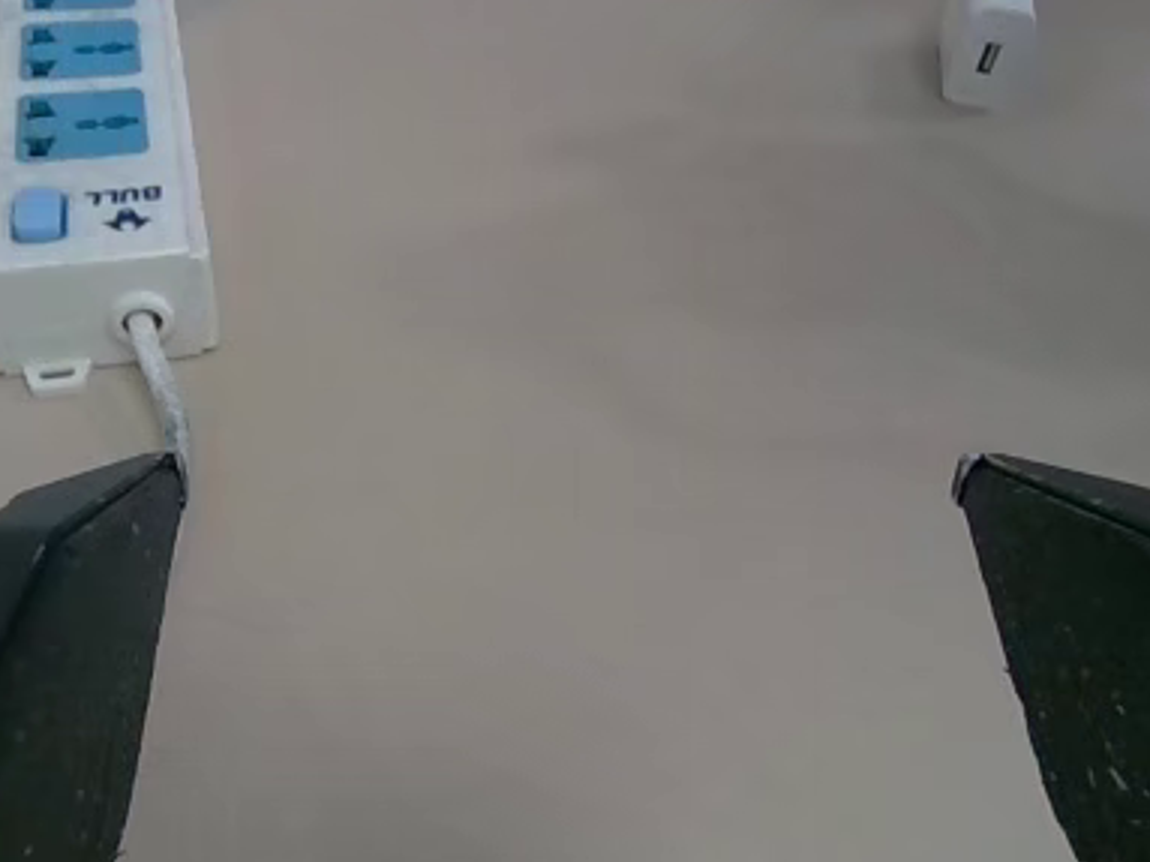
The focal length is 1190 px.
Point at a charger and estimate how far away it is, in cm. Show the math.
Location: (989, 28)
Edge pixels: (941, 31), (1034, 31)
Size in the image = 1034 - 941 = 93 px
Actual size ~ 3.1 cm
Distance = focal length * actual size / size in the image = 1190 * 3.1 / 93 = 39.7 cm
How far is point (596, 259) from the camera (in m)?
0.335
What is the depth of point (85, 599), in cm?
7.7
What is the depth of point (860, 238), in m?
0.355
